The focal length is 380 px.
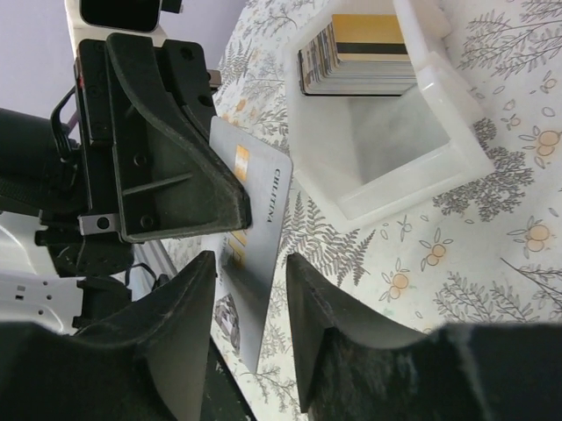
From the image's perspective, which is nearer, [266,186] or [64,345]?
[64,345]

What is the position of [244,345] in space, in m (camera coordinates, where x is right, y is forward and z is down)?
(-0.014, 0.144, 0.052)

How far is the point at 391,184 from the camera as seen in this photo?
0.27 m

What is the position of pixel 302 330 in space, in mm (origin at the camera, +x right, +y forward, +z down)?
(6, 105, 33)

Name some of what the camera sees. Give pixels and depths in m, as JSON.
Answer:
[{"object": "white box", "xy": [451, 105], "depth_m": 0.228}]

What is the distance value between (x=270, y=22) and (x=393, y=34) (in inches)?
12.00

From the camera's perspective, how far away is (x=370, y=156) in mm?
348

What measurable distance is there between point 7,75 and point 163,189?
1.902 ft

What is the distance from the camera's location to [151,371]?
0.196 ft

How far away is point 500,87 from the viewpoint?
278 mm

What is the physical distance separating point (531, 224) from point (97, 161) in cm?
25.2

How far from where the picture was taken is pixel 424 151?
0.31m

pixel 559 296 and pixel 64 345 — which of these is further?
pixel 559 296

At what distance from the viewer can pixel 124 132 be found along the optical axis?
17.5cm

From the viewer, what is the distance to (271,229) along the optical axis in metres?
0.12

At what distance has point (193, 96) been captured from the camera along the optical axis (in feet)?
0.58

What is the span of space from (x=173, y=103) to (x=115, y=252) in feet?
0.56

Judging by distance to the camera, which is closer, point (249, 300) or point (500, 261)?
point (249, 300)
